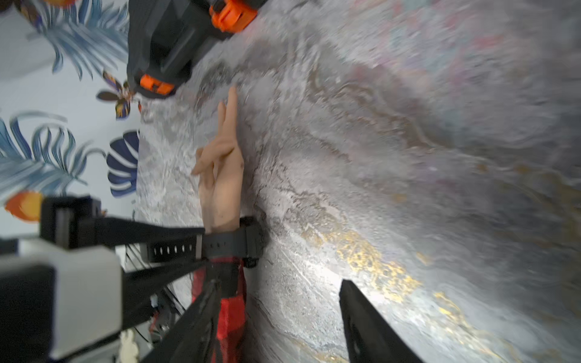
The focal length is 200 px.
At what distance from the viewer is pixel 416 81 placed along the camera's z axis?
14.4 cm

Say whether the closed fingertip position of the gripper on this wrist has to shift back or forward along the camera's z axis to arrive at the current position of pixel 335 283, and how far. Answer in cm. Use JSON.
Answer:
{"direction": "forward", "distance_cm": 8.2}

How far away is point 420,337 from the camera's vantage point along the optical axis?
136 millimetres

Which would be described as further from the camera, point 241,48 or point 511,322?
point 241,48

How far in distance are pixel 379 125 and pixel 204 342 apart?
16.5 centimetres

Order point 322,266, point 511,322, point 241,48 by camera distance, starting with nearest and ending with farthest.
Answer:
point 511,322 → point 322,266 → point 241,48

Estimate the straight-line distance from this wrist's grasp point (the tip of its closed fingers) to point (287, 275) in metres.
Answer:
0.125

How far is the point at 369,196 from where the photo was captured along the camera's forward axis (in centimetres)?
16.1

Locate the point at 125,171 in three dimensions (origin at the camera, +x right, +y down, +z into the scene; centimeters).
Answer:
(-49.7, -1.9, 64.9)

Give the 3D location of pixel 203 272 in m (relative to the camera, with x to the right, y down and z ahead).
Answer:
(-0.078, 0.088, 0.201)

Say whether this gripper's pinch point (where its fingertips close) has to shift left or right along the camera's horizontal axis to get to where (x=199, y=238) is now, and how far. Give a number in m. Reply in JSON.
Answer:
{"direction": "left", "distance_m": 0.083}

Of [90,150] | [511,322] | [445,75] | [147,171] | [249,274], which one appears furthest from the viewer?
[90,150]

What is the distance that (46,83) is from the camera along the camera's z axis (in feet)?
1.670

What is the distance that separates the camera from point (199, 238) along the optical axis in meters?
0.204

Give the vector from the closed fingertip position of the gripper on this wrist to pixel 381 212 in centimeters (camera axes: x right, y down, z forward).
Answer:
(7.6, -2.6, 6.0)

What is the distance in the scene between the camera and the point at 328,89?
7.45 inches

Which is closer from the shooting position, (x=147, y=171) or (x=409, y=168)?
(x=409, y=168)

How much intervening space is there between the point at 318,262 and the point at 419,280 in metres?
0.079

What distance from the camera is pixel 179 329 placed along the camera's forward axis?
6.6cm

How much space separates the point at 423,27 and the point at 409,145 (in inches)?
3.04

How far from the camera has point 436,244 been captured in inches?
5.21

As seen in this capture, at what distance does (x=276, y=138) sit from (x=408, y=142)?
0.129 meters

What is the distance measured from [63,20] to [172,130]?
43.7cm

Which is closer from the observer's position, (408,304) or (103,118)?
(408,304)

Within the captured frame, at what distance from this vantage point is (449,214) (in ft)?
0.422

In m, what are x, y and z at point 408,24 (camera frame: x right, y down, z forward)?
(0.093, -0.104, 0.148)

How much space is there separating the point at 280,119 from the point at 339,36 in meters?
0.091
